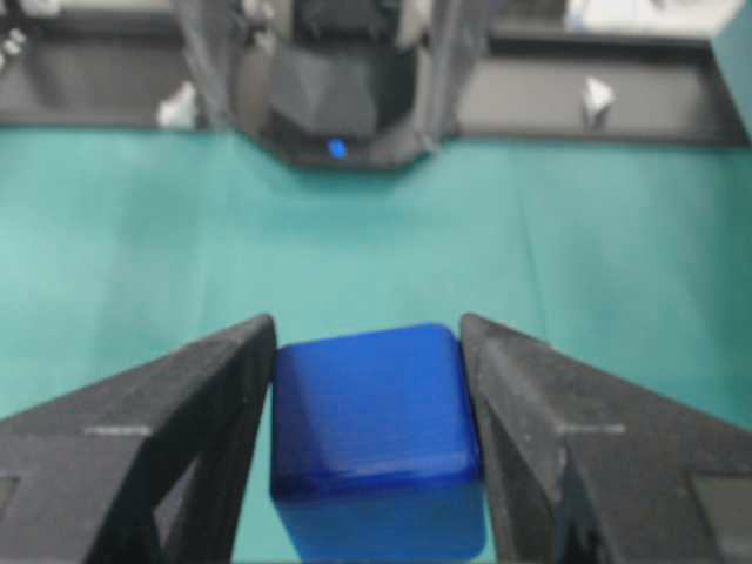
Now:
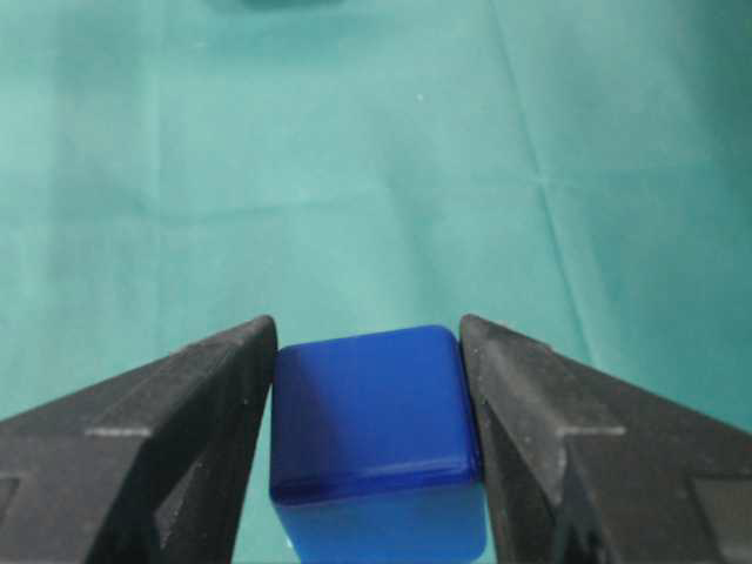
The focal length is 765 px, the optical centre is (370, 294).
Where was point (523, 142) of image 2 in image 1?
hidden
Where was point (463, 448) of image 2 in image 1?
moved
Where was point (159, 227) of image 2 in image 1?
hidden
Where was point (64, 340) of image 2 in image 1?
hidden
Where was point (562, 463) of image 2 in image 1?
on the gripper
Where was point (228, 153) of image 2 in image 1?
hidden
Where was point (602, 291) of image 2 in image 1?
hidden
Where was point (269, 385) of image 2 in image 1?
on the gripper
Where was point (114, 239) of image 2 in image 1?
hidden
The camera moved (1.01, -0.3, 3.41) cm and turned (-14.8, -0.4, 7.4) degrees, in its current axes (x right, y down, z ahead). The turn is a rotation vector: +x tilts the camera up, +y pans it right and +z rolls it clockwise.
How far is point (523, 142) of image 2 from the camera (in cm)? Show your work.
In image 1: hidden, so can't triangulate
Estimated depth: about 46.8 cm
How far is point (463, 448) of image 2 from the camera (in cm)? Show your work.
In image 1: it moved, so can't triangulate
Estimated depth: about 12.4 cm
